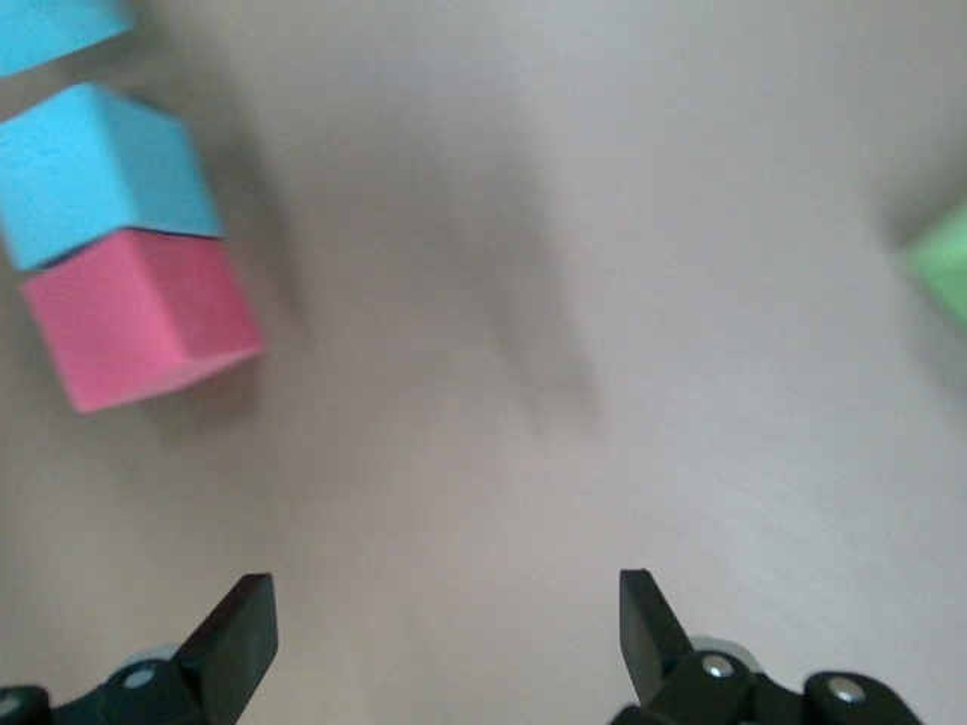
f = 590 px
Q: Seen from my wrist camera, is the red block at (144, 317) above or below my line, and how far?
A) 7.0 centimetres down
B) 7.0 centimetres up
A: B) 7.0 centimetres up
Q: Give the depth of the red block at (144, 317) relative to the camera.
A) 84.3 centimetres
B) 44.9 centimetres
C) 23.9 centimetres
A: C) 23.9 centimetres
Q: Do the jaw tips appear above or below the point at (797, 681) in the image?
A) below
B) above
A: B) above
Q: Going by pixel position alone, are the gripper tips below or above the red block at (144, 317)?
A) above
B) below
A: B) below
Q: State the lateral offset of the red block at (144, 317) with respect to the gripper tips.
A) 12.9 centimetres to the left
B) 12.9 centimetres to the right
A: A) 12.9 centimetres to the left
